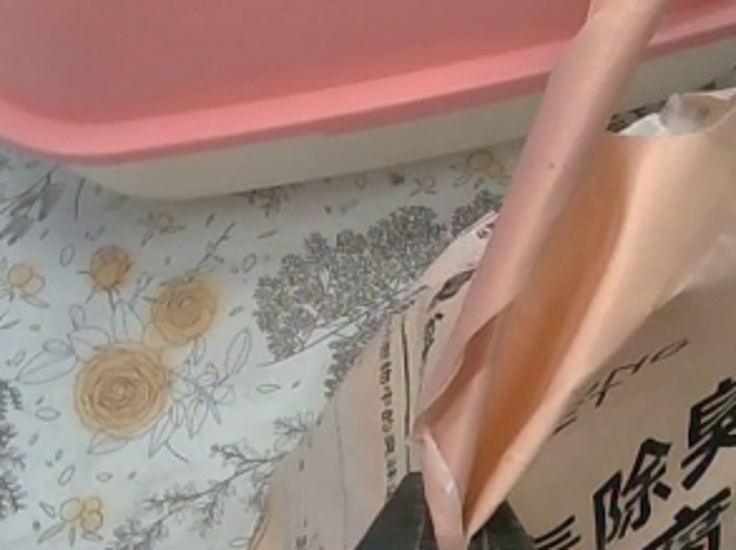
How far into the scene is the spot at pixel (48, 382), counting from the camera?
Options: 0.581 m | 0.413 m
0.413 m
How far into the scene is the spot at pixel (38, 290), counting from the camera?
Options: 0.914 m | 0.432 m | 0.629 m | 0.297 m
0.432 m
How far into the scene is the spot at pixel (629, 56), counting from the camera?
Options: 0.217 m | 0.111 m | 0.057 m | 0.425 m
0.111 m
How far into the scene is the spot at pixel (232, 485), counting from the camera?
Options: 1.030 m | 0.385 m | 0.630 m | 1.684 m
0.385 m
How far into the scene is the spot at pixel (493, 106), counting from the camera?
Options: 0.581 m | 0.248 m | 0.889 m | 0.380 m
0.380 m
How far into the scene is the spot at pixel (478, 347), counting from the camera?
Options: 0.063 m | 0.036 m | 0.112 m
0.112 m
